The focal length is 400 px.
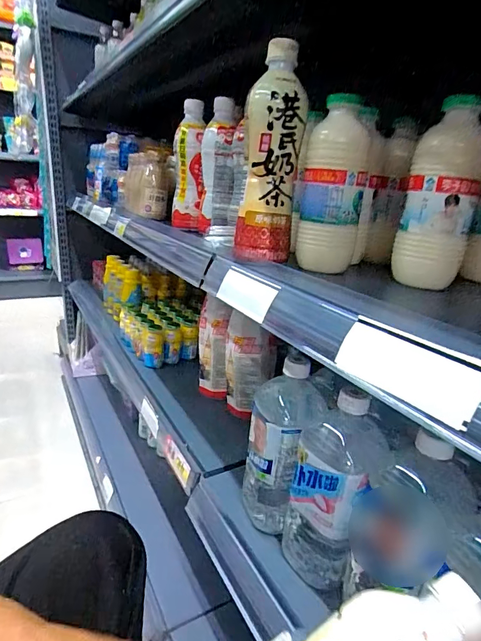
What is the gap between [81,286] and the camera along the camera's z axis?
1521 millimetres

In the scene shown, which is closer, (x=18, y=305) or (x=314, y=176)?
(x=314, y=176)

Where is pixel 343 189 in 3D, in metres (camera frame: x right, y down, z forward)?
(0.101, -0.127, 0.386)

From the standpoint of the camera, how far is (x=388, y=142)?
464 millimetres

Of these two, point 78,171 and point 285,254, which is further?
point 78,171

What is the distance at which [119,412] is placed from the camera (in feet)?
4.119

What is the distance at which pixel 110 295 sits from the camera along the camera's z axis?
4.006 ft

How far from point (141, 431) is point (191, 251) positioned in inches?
29.48

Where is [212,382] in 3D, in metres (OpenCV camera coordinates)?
(-0.056, 0.124, 0.787)

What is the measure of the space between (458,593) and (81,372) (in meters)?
1.424

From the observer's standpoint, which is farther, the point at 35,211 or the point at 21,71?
the point at 35,211

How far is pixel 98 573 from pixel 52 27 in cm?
152.7

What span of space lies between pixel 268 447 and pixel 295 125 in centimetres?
34.8

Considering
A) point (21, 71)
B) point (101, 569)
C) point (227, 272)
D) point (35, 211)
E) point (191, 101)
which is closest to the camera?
point (227, 272)

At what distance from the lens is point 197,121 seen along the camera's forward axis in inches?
25.10

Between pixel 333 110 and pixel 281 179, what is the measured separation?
8.0 centimetres

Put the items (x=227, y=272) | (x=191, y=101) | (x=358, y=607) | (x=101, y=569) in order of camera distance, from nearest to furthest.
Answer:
(x=358, y=607) → (x=227, y=272) → (x=101, y=569) → (x=191, y=101)

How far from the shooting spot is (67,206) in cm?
142.4

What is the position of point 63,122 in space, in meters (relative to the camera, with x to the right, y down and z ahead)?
(-0.592, -0.665, 1.331)

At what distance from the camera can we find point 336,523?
400mm

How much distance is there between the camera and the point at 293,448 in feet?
1.468

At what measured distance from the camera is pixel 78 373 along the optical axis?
1.469 meters

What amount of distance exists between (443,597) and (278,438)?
233 millimetres
